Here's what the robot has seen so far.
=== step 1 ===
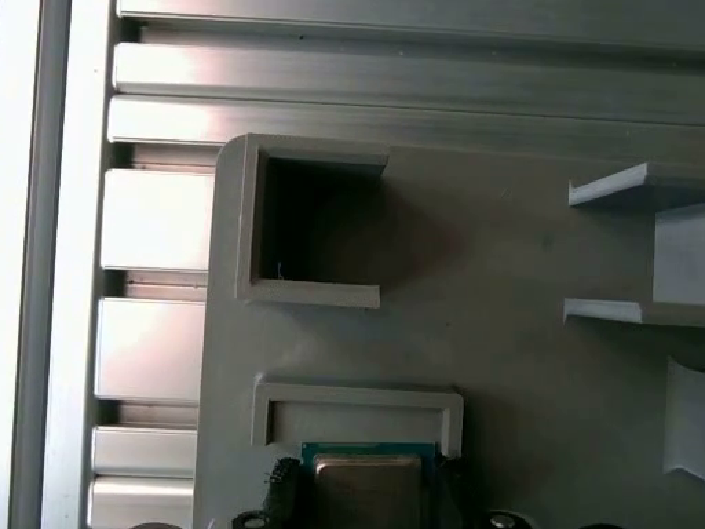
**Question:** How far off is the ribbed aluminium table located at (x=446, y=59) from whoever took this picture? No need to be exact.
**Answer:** 18 cm

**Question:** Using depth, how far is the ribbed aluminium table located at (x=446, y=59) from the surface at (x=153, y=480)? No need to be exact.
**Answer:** 16 cm

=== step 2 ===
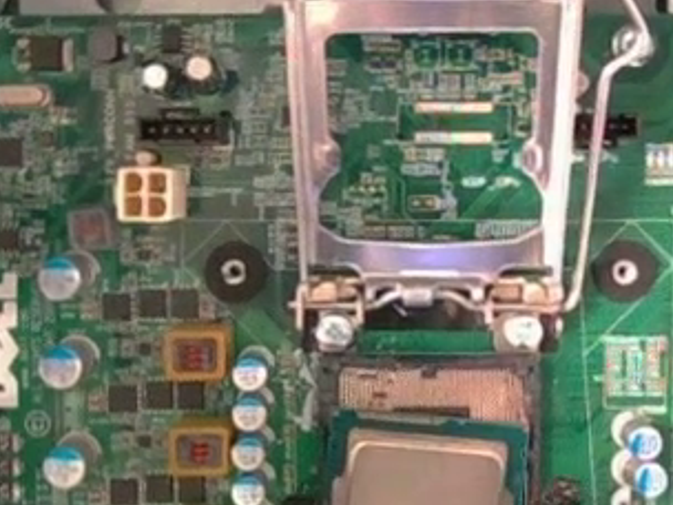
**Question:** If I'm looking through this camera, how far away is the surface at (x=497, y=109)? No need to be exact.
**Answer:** 16 cm

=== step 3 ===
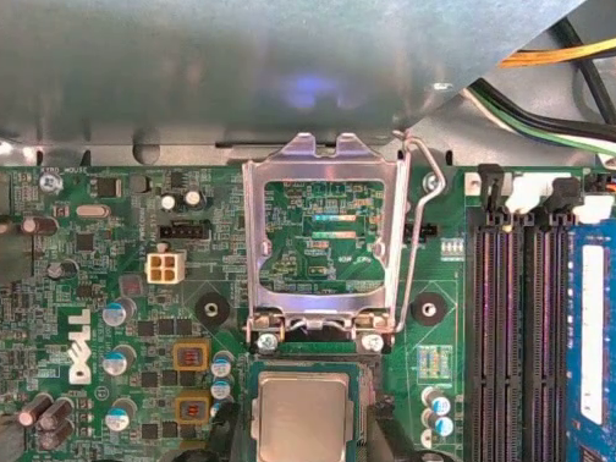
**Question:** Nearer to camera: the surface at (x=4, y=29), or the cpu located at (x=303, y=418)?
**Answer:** the surface at (x=4, y=29)

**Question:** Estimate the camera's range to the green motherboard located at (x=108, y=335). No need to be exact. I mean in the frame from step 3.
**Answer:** 16 cm

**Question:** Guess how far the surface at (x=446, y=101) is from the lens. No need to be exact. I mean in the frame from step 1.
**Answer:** 18 cm

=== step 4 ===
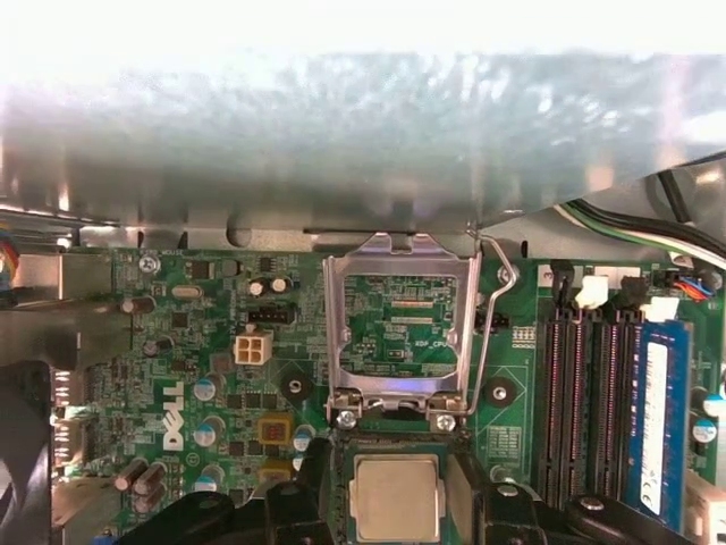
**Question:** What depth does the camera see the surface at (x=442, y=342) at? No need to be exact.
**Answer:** 16 cm

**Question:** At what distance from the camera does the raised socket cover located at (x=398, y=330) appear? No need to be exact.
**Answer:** 16 cm

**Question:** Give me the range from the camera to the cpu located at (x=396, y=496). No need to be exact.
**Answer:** 16 cm

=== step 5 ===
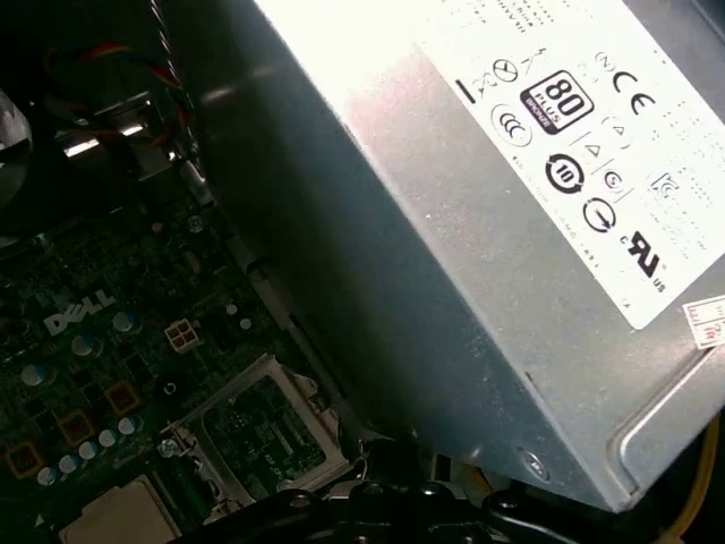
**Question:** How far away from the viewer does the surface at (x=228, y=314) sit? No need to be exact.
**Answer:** 19 cm

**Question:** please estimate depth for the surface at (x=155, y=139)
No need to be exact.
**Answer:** 17 cm

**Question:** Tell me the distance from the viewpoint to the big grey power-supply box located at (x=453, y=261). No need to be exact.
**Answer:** 6 cm

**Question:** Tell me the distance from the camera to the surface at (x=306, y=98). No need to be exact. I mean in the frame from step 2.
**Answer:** 14 cm

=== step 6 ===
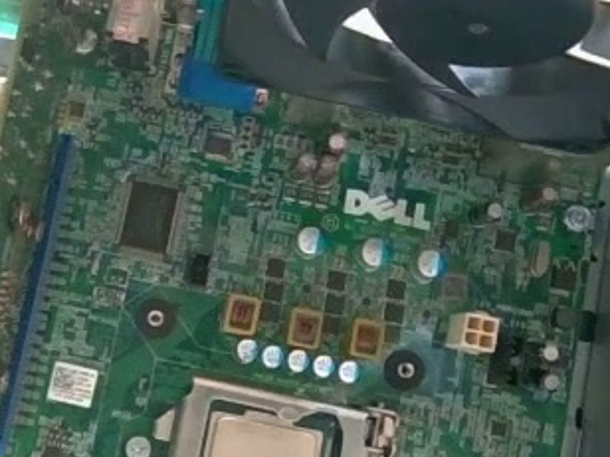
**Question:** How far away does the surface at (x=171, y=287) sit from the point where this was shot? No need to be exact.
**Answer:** 23 cm

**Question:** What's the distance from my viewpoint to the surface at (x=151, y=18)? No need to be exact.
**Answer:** 22 cm

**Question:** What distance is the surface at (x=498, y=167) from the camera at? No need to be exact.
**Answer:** 25 cm

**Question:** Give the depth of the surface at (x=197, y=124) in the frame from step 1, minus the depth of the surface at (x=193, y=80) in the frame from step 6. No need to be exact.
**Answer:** -6 cm

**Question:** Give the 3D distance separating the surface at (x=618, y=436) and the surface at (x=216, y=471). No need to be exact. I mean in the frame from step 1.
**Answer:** 12 cm

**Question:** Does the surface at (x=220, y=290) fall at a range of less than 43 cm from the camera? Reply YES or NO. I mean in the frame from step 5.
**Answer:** YES

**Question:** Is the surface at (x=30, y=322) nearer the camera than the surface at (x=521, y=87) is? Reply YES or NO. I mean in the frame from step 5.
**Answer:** NO

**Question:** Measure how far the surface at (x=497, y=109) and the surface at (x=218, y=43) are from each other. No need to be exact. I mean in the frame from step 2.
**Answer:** 5 cm

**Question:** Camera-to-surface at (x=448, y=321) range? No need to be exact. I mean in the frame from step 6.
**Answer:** 24 cm

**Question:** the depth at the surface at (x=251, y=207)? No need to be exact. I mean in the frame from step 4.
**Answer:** 10 cm

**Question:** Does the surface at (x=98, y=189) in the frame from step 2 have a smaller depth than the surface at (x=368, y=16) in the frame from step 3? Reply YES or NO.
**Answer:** NO

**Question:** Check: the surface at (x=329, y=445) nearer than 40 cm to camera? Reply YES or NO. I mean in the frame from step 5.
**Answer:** YES

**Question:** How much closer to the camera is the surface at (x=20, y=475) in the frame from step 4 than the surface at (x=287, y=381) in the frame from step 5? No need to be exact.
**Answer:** 8 cm

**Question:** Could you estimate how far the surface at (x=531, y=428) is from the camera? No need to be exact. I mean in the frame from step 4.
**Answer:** 16 cm

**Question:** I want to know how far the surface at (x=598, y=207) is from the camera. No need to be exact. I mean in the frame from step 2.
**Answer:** 17 cm

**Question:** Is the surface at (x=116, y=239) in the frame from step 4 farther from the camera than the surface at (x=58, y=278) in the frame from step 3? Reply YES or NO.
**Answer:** YES

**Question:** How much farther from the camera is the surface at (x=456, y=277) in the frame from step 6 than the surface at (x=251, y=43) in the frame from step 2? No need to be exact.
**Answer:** 8 cm

